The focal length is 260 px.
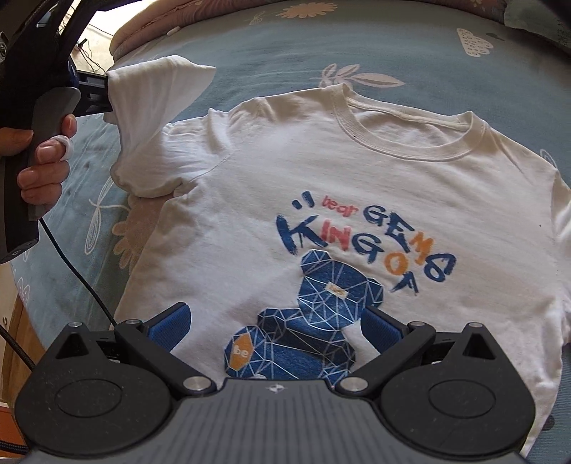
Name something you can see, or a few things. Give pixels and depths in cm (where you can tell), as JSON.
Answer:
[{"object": "black cable", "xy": [71, 264]}, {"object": "blue floral bed sheet", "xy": [271, 46], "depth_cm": 39.6}, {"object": "white T-shirt", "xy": [356, 178], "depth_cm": 22.5}]

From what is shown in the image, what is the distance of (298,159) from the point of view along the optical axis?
0.835 ft

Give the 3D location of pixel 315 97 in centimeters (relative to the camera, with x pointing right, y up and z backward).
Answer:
(4.7, 17.6, -28.1)

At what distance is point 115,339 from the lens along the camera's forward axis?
0.079m

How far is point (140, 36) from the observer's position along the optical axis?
0.815 m

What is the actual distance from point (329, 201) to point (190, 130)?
0.246 m

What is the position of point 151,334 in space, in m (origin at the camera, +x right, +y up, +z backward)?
(-0.050, -0.035, -0.093)

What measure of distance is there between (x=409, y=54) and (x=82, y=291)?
57.9 centimetres

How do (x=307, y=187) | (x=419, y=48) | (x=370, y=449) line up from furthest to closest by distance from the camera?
(x=419, y=48) > (x=307, y=187) > (x=370, y=449)

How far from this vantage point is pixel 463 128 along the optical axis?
0.678 feet

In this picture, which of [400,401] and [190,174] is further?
[190,174]

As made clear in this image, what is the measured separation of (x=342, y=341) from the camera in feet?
0.568

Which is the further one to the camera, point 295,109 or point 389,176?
point 295,109

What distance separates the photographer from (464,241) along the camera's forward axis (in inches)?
6.69

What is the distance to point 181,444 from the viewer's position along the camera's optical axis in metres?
0.037

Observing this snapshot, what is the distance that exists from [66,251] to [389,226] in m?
0.463

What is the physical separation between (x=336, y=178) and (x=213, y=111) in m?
0.213

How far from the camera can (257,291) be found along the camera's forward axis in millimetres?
208
